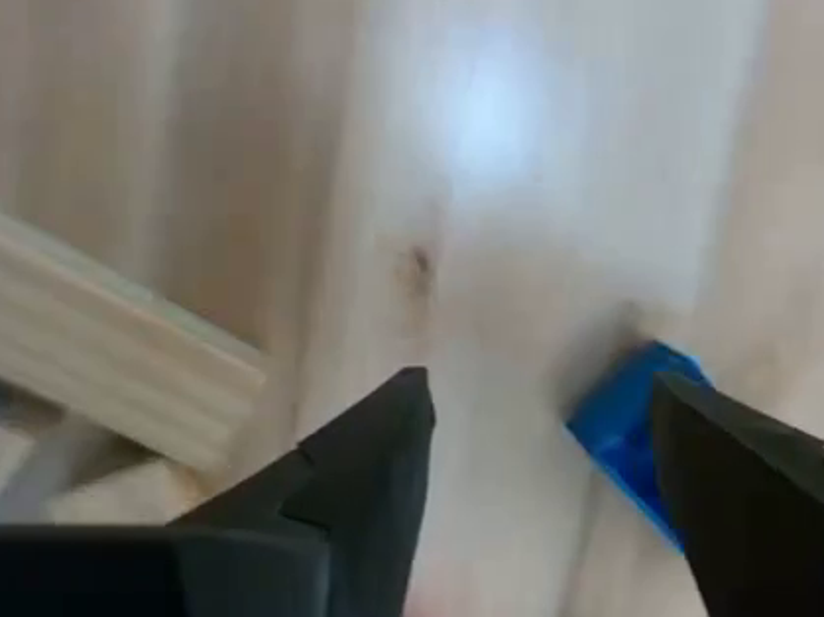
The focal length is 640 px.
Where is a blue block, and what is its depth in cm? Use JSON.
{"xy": [624, 437], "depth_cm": 15.2}
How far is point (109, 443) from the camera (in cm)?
13.8
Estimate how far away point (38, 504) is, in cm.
13.8
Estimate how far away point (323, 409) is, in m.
0.149
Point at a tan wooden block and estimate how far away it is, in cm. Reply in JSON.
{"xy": [38, 342], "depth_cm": 12.2}
